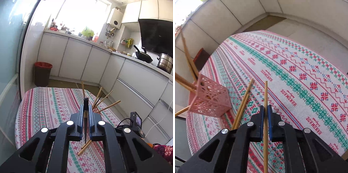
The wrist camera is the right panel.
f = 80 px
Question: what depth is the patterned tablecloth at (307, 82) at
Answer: approx. 0.137 m

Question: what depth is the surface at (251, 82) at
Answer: approx. 0.195 m

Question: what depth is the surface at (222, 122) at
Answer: approx. 0.198 m

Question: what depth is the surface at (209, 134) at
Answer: approx. 0.209 m

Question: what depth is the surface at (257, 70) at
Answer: approx. 0.203 m

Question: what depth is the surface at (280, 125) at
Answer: approx. 0.073 m

